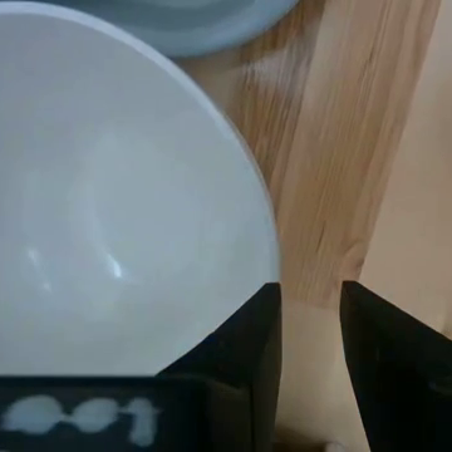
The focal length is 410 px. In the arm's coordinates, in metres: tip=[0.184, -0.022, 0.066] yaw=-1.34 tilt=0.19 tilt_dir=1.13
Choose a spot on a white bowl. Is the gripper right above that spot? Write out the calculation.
White bowl: at (62, 188)
Going straight down, the gripper lands at: (326, 232)
Gap right in the picture: about -0.116 m
Gap up in the picture: about 0.021 m
Picture right, in the arm's axes = (cos(yaw), sin(yaw)) = (cos(-1.34), sin(-1.34)) = (0.229, -0.973)
Picture up, in the arm's axes = (-sin(yaw), cos(yaw)) = (0.973, 0.229)
Move = gap right * picture right + gap up * picture up = -0.116 * (0.229, -0.973) + 0.021 * (0.973, 0.229) = (-0.006, 0.118) m
Target = tip + move = (0.184, -0.022) + (-0.006, 0.118) = (0.178, 0.096) m
Length of the move = sqrt((-0.006)^2 + 0.118^2) = 0.118 m
Lined up (within 0.02 m)? 0.118 >= 0.02, so no
